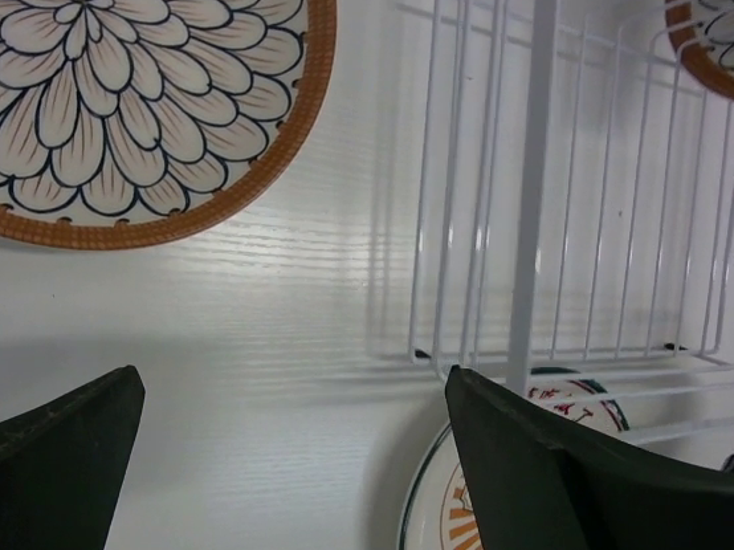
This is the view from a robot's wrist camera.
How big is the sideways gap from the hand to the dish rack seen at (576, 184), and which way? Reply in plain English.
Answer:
Probably 0.184 metres right.
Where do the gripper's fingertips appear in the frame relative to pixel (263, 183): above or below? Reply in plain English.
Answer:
The gripper's fingertips appear below pixel (263, 183) in the frame.
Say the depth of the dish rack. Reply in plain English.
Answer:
I'd estimate 0.345 metres.
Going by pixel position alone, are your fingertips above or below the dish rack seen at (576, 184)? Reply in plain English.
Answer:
In the photo, the fingertips are below the dish rack seen at (576, 184).
